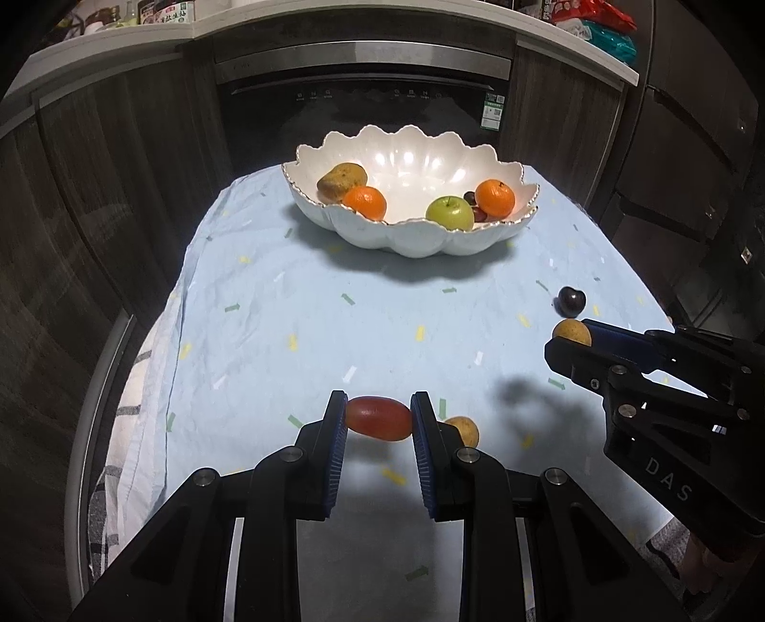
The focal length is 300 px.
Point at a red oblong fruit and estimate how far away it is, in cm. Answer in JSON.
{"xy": [378, 417], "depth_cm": 10.6}
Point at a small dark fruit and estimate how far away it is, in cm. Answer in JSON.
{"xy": [572, 301], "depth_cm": 22.7}
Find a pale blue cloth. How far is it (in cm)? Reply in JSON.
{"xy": [261, 331], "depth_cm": 22.1}
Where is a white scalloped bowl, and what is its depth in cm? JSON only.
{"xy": [412, 167], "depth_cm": 37.9}
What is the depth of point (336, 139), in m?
0.344
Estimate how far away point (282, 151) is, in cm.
52.6
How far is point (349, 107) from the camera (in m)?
0.461
